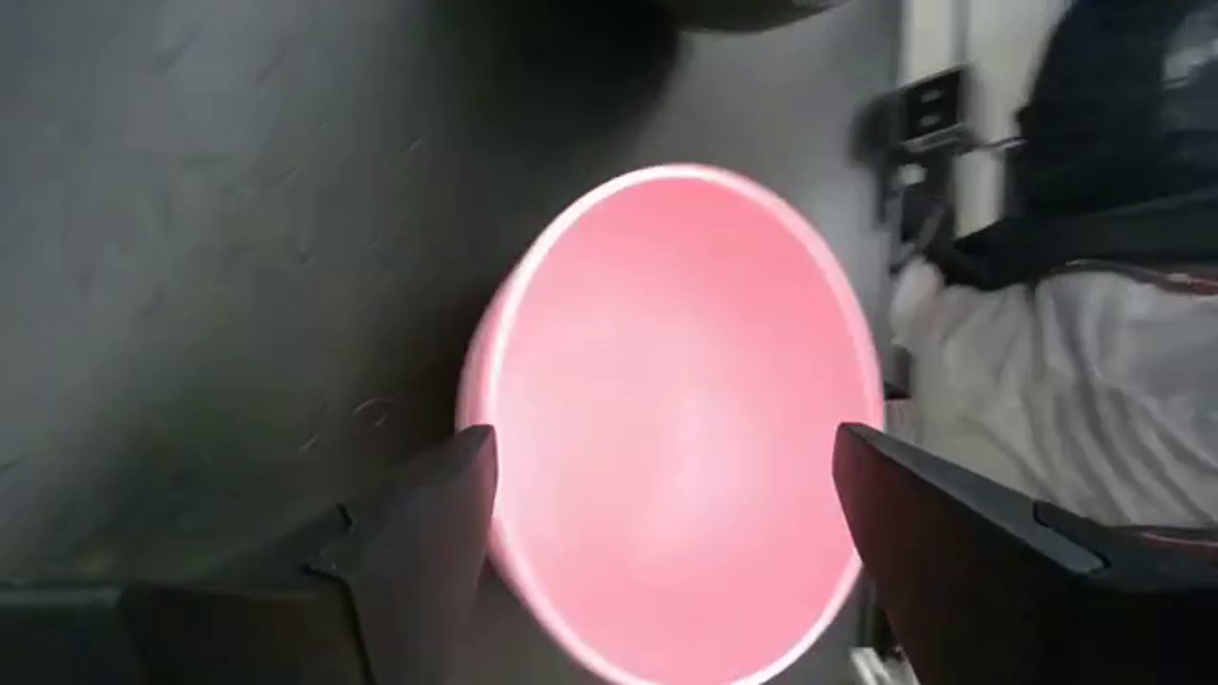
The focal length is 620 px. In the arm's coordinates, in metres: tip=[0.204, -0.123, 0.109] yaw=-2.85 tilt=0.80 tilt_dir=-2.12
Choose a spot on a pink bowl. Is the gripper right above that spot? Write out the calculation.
Pink bowl: at (670, 364)
Going straight down, the gripper lands at: (433, 451)
Error right in the image ≈ 0.084 m
Error up in the image ≈ 0.033 m
Image right, in the arm's axes = (cos(yaw), sin(yaw)) = (cos(-2.85), sin(-2.85)) = (-0.958, -0.287)
Image up, in the arm's axes = (-sin(yaw), cos(yaw)) = (0.287, -0.958)
Move = error right × image right + error up × image up = 0.084 × (-0.958, -0.287) + 0.033 × (0.287, -0.958) = (-0.071, -0.056) m
Target = tip + move = (0.204, -0.123) + (-0.071, -0.056) = (0.133, -0.179) m
Distance to move = √((-0.071)² + (-0.056)²) = 0.090 m
Lined up (within 0.02 m)? 0.090 ≥ 0.02, so no
